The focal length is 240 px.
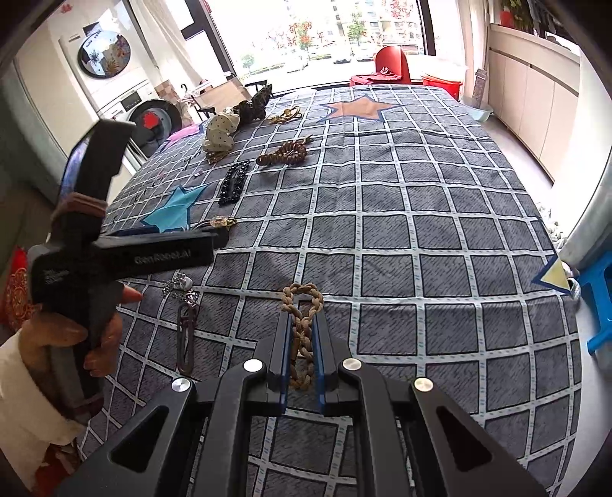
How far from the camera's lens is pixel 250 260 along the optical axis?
195mm

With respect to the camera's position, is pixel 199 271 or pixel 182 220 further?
pixel 182 220

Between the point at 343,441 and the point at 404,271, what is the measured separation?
4.65 inches

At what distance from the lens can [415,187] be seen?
0.643 feet

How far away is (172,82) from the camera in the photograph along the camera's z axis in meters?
1.412

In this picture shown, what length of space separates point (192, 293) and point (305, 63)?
221.1 centimetres

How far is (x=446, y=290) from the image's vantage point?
13.7 cm

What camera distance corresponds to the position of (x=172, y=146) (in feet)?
1.639

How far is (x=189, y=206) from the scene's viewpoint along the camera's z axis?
0.910 feet

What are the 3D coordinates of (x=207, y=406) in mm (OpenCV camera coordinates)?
(-30, 48, 62)

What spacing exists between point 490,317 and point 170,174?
49.5 cm

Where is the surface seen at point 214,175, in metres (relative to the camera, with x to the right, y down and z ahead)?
(-0.123, -0.123, 0.307)

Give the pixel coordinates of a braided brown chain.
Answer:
(301, 325)

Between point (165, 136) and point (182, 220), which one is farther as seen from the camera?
point (165, 136)

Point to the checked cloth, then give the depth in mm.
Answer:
[420, 237], 164 mm

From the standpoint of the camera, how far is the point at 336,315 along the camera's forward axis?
0.149 metres

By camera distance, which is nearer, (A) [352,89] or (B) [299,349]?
(B) [299,349]

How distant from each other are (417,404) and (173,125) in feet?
6.954

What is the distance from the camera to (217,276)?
7.71 inches
